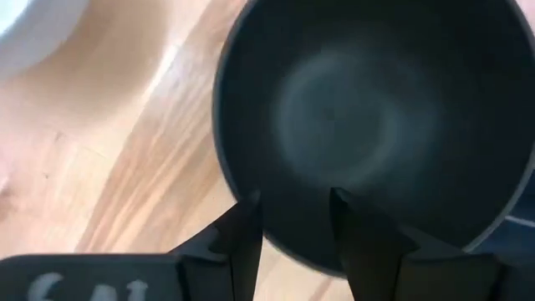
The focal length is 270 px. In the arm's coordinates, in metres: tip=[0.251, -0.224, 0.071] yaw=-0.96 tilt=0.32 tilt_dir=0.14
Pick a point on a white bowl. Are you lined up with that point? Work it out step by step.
White bowl: pixel (38, 21)
Where the gripper would land: (273, 179)
Offset right in the picture ≈ -0.105 m
Offset up in the picture ≈ 0.073 m
Picture right, in the arm's axes = (cos(yaw), sin(yaw)) = (cos(-0.96), sin(-0.96)) = (0.574, -0.819)
Picture up, in the arm's axes = (-sin(yaw), cos(yaw)) = (0.819, 0.574)
Move = offset right × picture right + offset up × picture up = -0.105 × (0.574, -0.819) + 0.073 × (0.819, 0.574) = (0.000, 0.128) m
Goal = tip + move = (0.251, -0.224) + (0.000, 0.128) = (0.251, -0.096) m
Distance to move = √(0.000² + 0.128²) = 0.128 m
Lined up (within 0.02 m)? 0.128 ≥ 0.02, so no
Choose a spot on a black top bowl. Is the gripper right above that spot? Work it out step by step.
Black top bowl: pixel (374, 104)
Where the gripper would land: (273, 179)
Offset right in the picture ≈ 0.071 m
Offset up in the picture ≈ 0.048 m
Picture right, in the arm's axes = (cos(yaw), sin(yaw)) = (cos(-0.96), sin(-0.96)) = (0.574, -0.819)
Picture up, in the arm's axes = (-sin(yaw), cos(yaw)) = (0.819, 0.574)
Move = offset right × picture right + offset up × picture up = 0.071 × (0.574, -0.819) + 0.048 × (0.819, 0.574) = (0.080, -0.031) m
Goal = tip + move = (0.251, -0.224) + (0.080, -0.031) = (0.331, -0.255) m
Distance to move = √(0.080² + (-0.031)²) = 0.086 m
Lined up (within 0.02 m)? 0.086 ≥ 0.02, so no
